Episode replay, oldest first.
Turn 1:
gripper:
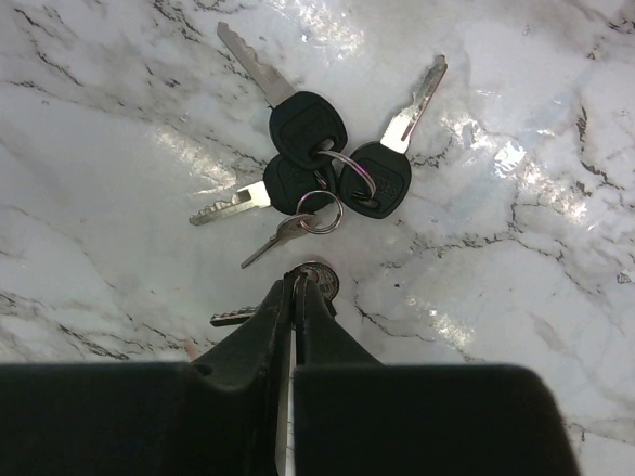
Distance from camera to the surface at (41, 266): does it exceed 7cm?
Yep
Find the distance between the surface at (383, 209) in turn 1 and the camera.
14.1cm
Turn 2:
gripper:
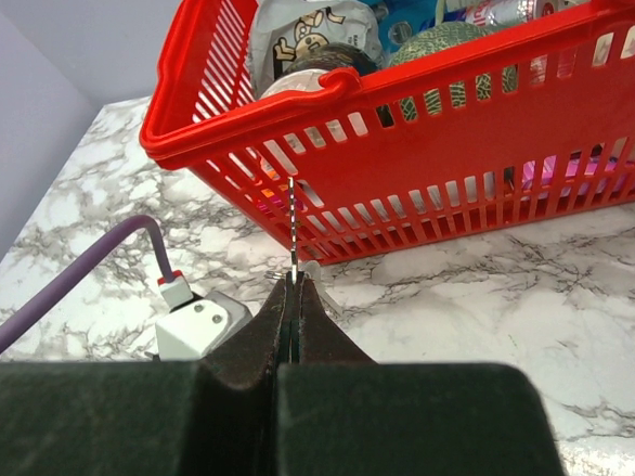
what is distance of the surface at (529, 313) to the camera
37.2cm
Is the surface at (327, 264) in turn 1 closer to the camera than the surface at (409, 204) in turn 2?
Yep
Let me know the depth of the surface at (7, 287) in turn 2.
68.5cm
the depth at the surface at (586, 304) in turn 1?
15.3cm
